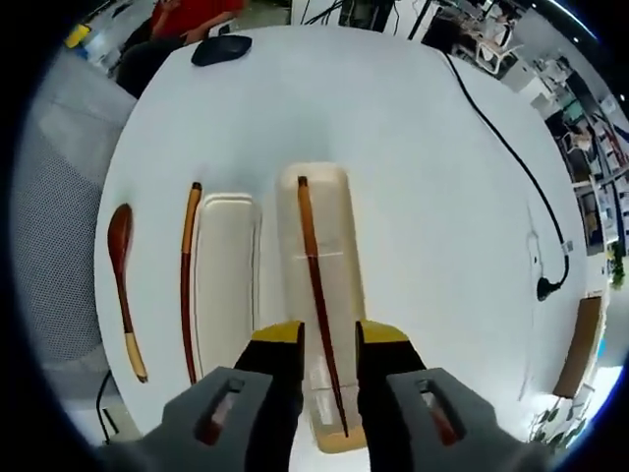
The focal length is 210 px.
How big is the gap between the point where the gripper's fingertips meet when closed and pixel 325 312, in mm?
18

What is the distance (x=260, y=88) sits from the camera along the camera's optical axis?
0.195 meters

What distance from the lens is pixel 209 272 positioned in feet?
0.472

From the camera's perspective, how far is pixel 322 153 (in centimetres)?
18.0

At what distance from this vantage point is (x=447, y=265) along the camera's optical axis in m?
0.169

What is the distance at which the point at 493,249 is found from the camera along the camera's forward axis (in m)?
0.181

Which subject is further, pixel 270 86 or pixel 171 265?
pixel 270 86

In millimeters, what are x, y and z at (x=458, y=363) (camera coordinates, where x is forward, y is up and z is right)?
(147, -136, 137)

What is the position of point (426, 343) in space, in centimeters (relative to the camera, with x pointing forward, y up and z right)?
(15.0, -10.1, 9.1)

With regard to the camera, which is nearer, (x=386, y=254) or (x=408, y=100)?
(x=386, y=254)

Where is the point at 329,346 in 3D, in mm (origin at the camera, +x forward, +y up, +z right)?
(136, -85, 4)

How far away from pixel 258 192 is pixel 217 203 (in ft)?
0.122

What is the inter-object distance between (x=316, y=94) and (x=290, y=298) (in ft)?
0.693

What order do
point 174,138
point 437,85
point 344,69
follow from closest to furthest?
point 174,138 < point 344,69 < point 437,85

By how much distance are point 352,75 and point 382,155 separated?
0.137 meters

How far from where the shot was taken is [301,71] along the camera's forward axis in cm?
20.9

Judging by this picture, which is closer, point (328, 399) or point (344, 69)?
point (328, 399)

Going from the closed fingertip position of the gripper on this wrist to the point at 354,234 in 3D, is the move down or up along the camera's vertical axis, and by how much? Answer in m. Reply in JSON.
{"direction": "up", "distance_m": 0.052}

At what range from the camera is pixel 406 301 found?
6.21 inches

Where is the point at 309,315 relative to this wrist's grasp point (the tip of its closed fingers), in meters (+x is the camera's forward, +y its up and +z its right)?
(0.013, -0.005, -0.022)

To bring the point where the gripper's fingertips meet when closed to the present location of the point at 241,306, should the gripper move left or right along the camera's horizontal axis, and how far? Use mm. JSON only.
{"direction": "left", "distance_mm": 74}

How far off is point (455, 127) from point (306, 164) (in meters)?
0.218

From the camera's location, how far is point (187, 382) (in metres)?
0.117

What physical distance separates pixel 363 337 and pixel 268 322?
8.1 centimetres

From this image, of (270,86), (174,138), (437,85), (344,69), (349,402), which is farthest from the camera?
(437,85)

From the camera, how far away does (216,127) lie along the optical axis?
177 mm

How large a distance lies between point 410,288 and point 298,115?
0.644ft
